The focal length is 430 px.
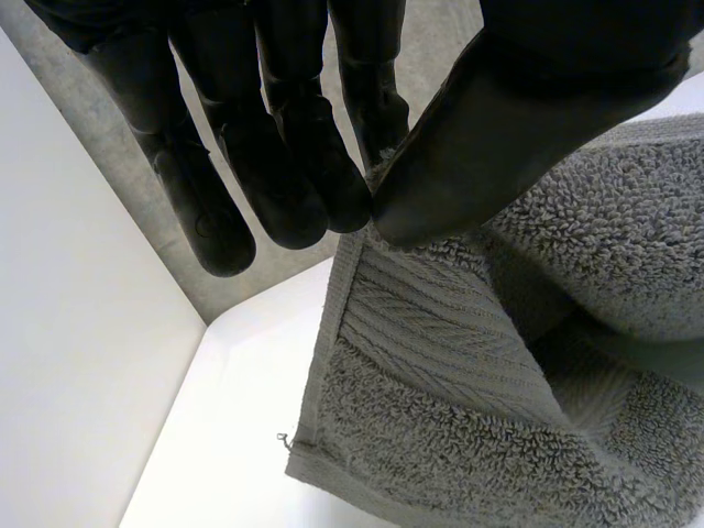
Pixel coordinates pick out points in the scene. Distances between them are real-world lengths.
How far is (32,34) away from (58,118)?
10.8 centimetres

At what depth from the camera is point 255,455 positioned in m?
0.34

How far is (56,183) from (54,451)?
31.1cm

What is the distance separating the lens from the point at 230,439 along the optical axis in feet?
1.25

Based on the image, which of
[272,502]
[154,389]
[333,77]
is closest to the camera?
[272,502]

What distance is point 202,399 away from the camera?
47.1cm

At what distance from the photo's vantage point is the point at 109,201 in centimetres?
59.1

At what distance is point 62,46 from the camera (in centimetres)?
56.3

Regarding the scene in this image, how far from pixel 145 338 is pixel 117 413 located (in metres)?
0.12

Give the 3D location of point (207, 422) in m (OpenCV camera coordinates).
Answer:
(-0.144, 0.154, 0.425)

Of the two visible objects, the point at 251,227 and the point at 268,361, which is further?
the point at 251,227

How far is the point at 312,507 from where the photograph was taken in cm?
27.3

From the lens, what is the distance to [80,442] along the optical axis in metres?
0.35

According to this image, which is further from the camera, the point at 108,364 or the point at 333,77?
the point at 333,77

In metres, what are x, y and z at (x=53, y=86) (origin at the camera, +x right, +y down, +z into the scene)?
(-0.403, -0.244, 0.575)

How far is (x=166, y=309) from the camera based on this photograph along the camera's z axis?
1.961 ft

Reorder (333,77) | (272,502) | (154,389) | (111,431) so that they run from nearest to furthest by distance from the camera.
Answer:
(272,502), (111,431), (154,389), (333,77)

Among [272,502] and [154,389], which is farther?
[154,389]

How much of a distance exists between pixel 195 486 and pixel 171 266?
403 mm

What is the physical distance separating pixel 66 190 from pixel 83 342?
0.666 ft

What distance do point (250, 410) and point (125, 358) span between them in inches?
6.46

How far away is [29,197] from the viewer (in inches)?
17.21

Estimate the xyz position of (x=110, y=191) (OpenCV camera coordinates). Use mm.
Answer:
(-342, -107, 605)
